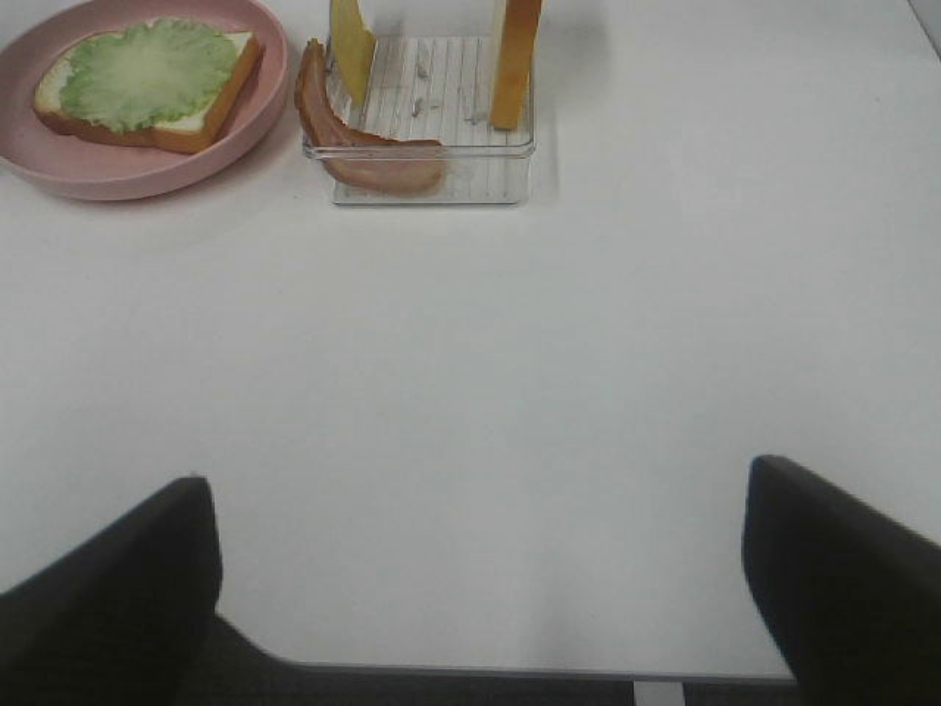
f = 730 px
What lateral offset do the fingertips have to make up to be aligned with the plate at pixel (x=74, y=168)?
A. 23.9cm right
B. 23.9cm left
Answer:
B
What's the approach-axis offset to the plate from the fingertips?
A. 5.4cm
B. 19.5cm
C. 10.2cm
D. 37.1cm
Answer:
D
